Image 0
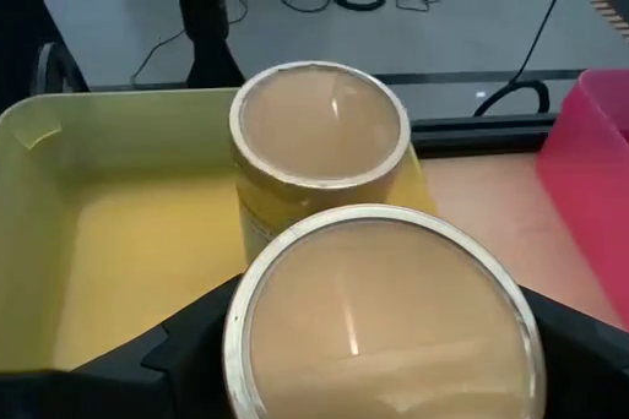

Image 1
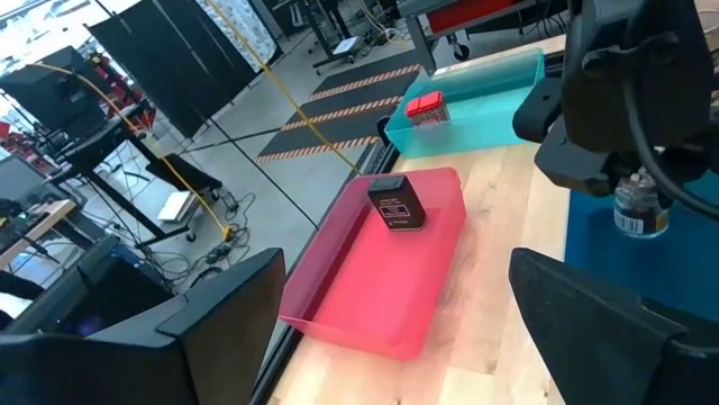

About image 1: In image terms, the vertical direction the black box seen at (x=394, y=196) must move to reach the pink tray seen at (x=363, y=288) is down.
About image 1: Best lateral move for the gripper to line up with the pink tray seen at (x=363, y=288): left.
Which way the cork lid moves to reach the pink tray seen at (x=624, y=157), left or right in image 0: right.
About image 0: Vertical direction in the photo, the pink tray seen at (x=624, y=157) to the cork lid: down.
